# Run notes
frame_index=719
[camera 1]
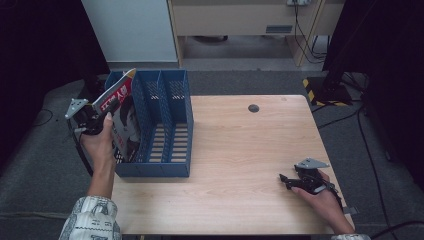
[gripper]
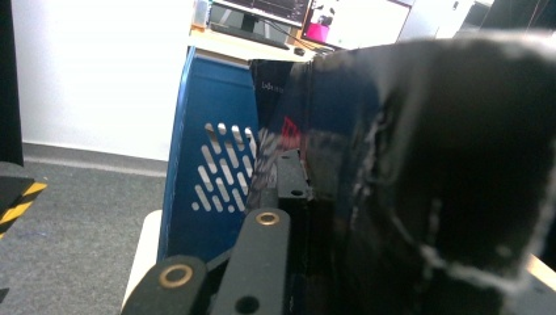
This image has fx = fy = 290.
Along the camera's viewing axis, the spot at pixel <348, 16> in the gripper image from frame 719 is 173.6 cm out.
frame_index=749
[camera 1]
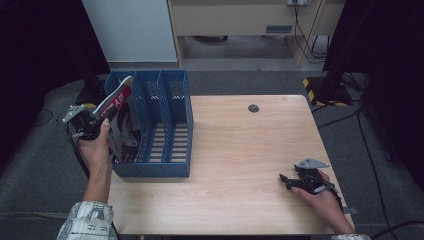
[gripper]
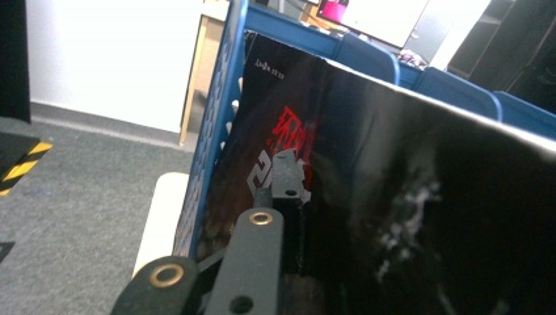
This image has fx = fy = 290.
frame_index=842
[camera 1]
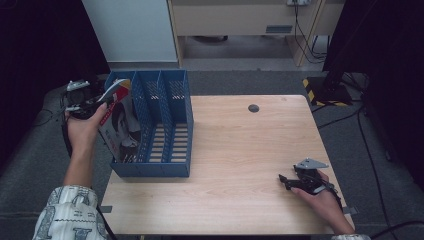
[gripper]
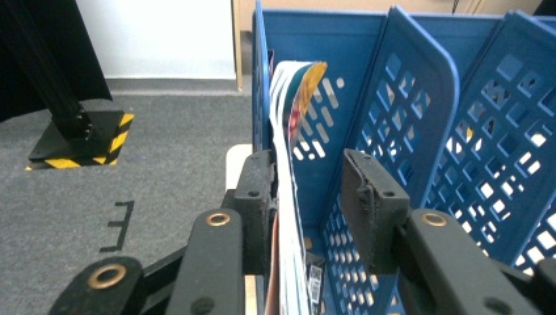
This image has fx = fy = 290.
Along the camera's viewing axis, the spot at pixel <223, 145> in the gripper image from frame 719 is 23.5 cm out.
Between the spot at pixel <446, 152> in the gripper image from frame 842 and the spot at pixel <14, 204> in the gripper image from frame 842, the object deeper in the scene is the spot at pixel <14, 204> in the gripper image from frame 842.
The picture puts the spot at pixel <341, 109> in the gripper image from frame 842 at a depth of 23.2 cm.
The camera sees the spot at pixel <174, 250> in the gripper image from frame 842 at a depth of 98.2 cm.
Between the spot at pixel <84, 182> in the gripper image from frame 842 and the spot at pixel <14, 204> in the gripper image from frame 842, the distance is 23.4 cm.
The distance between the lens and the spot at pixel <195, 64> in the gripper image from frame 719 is 19.7 cm.
